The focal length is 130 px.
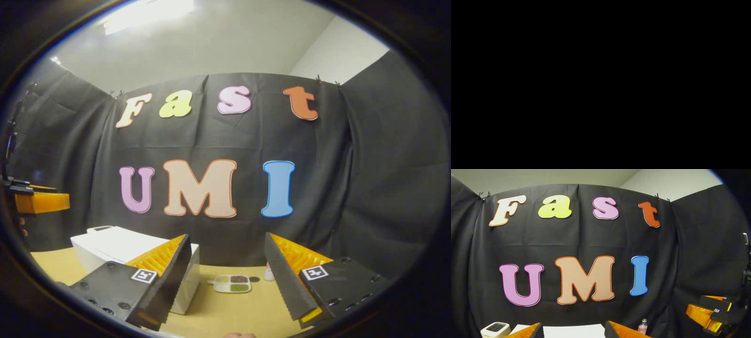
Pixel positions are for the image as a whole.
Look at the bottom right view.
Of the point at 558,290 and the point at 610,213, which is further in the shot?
the point at 610,213

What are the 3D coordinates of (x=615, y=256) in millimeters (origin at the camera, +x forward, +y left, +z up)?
(753, -90, -17)

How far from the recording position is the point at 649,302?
76.4 centimetres

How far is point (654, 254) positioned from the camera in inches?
34.16

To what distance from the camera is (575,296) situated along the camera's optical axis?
2.065 feet

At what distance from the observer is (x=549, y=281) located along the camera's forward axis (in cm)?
61.0

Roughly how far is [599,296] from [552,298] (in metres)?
0.269

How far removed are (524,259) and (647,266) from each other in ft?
2.608

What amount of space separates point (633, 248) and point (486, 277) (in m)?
0.978

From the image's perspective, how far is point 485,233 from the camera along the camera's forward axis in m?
0.553

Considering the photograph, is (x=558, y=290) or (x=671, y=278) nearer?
(x=558, y=290)

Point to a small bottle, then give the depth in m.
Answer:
[642, 326], 0.584 m

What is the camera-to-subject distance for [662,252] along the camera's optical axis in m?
0.891

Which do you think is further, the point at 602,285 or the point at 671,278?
the point at 671,278

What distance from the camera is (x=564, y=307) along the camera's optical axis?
596mm

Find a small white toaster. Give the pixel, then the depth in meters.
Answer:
[494,330], 0.315 meters

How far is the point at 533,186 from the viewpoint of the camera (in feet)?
2.520

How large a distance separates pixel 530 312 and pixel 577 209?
79.7 cm

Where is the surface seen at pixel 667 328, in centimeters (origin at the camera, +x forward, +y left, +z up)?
(78.1, -65.1, -69.3)
